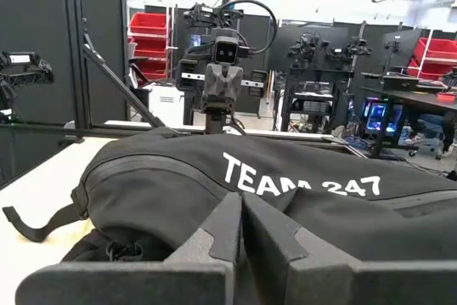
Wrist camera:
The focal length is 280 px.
Query: From the wrist cam's point of view, where is the backpack located at (x=296, y=211) relative to the gripper's aim, horizontally and vertically, in mm? Just the number. Count right and up as positive.
Result: 72, -92
Query: The backpack located at (x=296, y=211): how far in front of the fingers, along the direction the hand points, in mm? Just the number.
Result: 138
